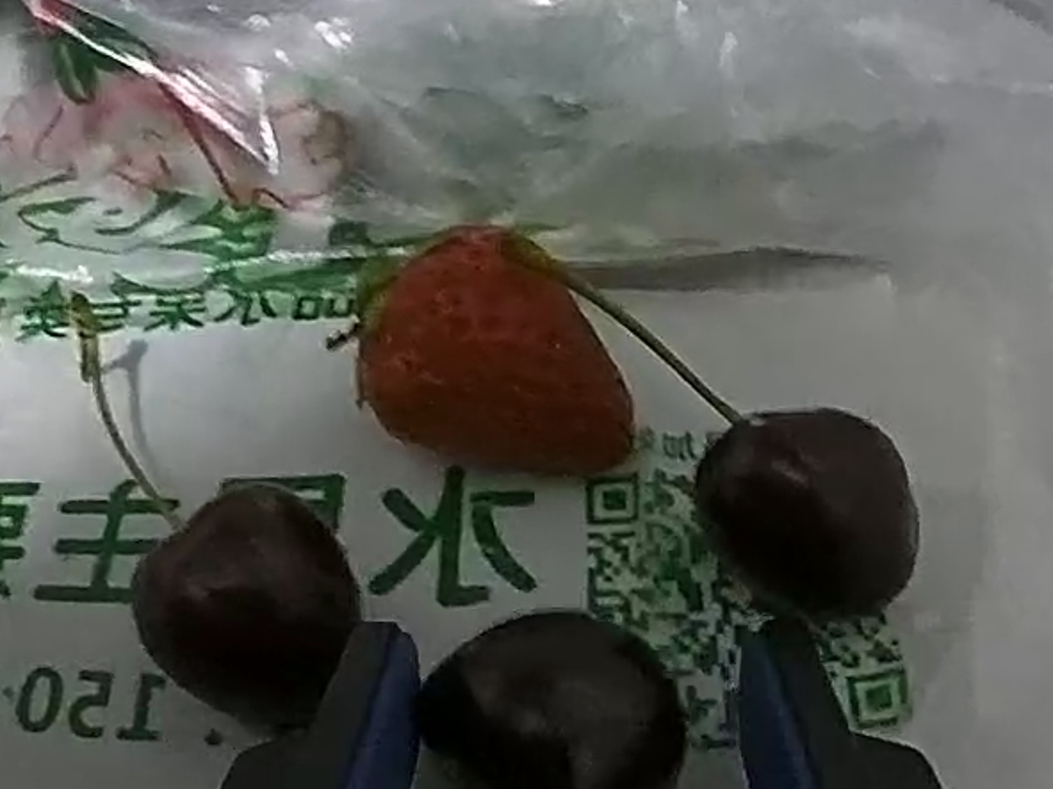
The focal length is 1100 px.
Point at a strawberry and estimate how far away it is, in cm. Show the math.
Pixel: (478, 358)
Edges: (360, 337), (612, 358)
Apparent size = sqrt((612 - 360)**2 + (358 - 337)**2) = 253 px
Real size ~ 3.4 cm
Distance = focal length * real size / apparent size = 1100 * 3.4 / 253 = 14.8 cm
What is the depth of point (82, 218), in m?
0.180
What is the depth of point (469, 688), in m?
0.114
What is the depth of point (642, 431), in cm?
15.8
